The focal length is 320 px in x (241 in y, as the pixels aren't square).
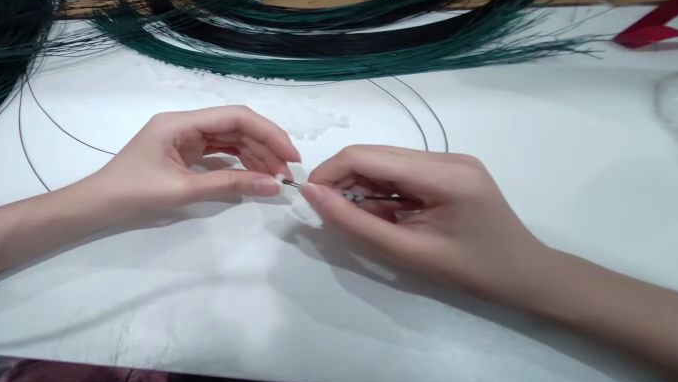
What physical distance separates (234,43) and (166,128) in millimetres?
211

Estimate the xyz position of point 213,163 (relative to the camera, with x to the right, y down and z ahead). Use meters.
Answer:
(-0.085, -0.023, 0.214)

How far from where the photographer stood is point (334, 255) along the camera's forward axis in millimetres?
207

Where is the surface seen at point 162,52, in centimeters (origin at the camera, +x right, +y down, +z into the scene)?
(-16.2, -18.0, 25.3)

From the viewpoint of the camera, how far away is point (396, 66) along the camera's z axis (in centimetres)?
29.8

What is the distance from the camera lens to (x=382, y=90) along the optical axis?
283 millimetres

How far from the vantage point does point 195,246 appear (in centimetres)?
18.5

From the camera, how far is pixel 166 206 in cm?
14.1

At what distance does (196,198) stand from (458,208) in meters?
0.11

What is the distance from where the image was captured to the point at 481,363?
20.6 cm

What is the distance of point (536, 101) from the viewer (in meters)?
0.32

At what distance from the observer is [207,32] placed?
10.91 inches

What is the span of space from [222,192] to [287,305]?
0.283 feet

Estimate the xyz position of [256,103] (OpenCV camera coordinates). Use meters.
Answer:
(-0.062, -0.093, 0.246)

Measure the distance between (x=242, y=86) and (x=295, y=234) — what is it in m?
0.17

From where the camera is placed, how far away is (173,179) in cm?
14.0
